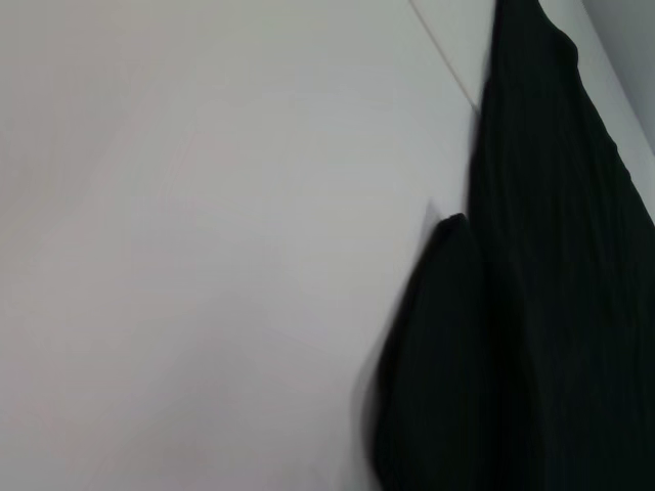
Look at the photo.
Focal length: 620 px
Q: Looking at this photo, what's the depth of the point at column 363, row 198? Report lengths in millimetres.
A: 235
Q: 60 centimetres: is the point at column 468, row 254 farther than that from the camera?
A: Nope
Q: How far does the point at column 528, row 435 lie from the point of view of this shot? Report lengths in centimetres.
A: 25.4
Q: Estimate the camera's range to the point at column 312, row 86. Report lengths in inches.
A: 9.1
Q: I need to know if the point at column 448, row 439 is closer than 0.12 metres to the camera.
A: Nope
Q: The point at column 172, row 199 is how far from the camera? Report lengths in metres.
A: 0.158
